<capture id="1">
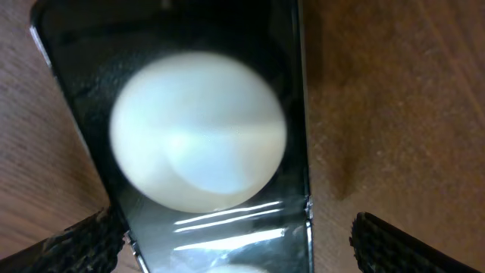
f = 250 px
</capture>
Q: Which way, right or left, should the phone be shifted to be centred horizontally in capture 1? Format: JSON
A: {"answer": "right"}
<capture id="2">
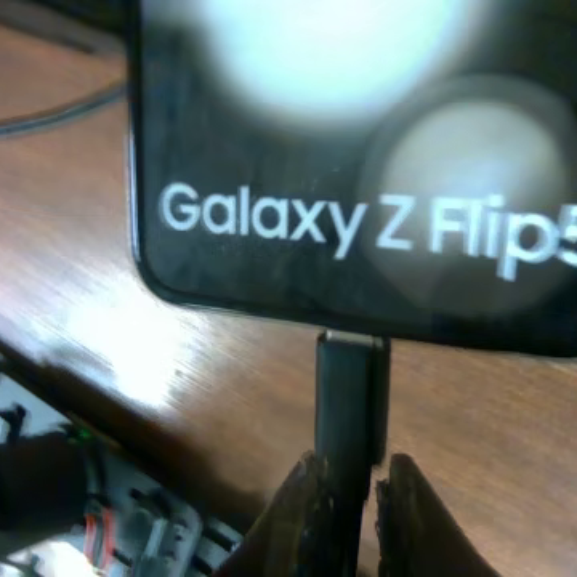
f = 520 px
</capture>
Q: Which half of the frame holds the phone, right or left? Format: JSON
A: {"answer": "right"}
